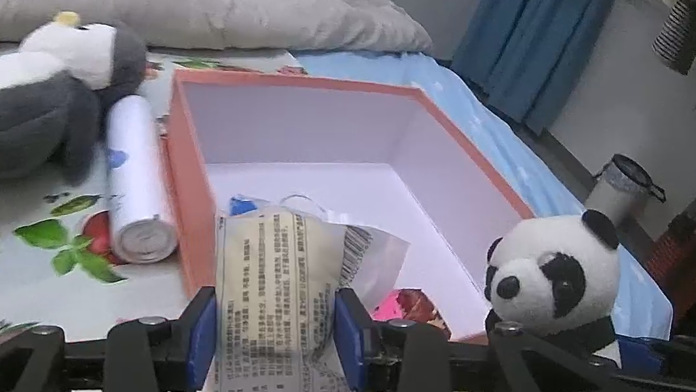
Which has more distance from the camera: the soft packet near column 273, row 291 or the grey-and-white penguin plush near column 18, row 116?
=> the grey-and-white penguin plush
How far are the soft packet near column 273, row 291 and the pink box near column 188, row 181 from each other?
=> around 27.2 cm
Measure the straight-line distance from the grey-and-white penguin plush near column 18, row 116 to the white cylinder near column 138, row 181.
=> around 12.6 cm
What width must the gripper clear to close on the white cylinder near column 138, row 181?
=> around 5.4 cm
